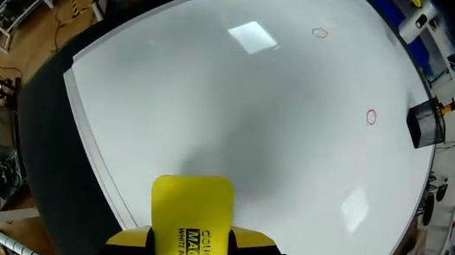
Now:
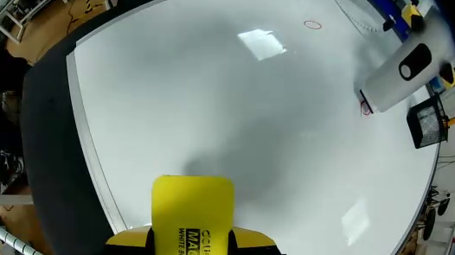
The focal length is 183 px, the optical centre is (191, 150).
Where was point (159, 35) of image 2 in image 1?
[168, 50]
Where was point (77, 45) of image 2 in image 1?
[74, 60]
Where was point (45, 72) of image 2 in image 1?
[41, 91]
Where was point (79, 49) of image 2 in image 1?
[77, 65]
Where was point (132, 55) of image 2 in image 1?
[141, 73]
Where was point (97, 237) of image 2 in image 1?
hidden
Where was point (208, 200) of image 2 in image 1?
moved
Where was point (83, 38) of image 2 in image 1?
[80, 52]
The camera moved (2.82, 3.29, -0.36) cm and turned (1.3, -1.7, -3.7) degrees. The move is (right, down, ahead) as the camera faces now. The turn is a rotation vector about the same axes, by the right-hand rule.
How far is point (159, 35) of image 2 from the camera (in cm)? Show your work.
Same point in image 1: (168, 50)
Lens distortion: too large to triangulate
Estimated depth ~ 20.8 cm
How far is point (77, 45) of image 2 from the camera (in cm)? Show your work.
Same point in image 1: (74, 60)
Lens distortion: too large to triangulate
Estimated depth ~ 22.4 cm
